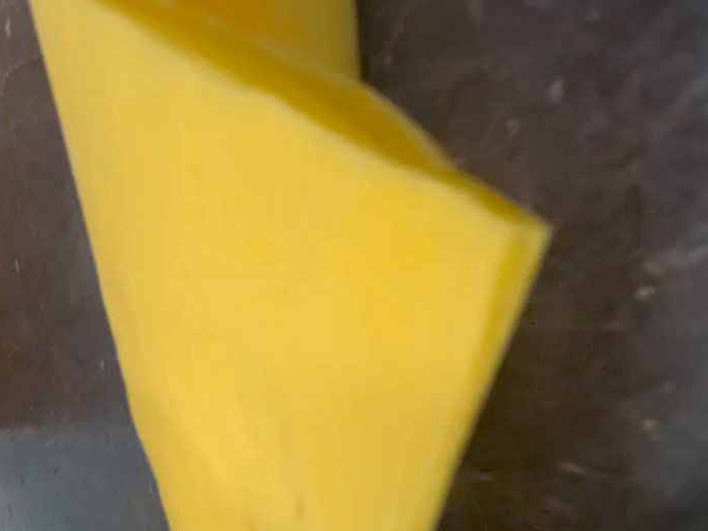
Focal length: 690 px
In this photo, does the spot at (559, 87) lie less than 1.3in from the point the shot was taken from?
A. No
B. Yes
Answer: A.
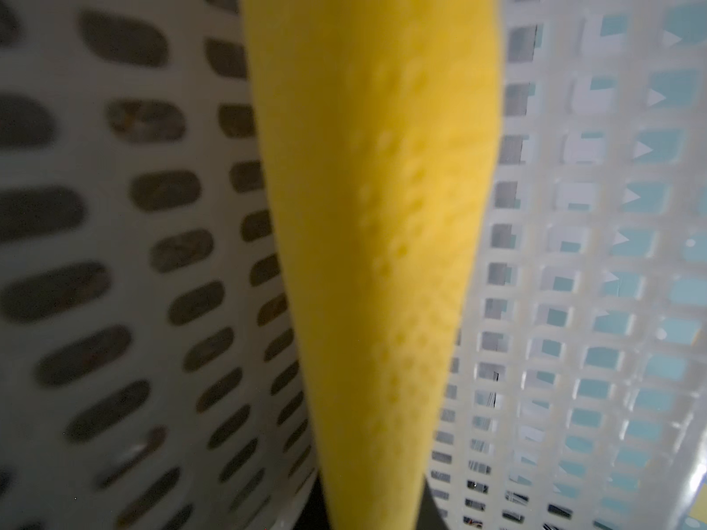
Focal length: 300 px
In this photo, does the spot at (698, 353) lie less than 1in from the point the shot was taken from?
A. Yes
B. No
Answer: B.
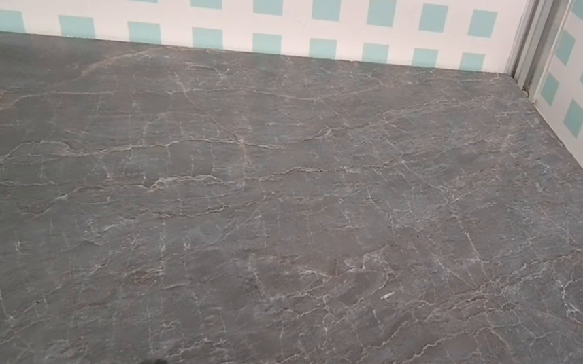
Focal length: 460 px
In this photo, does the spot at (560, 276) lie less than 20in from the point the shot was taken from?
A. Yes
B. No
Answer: A.
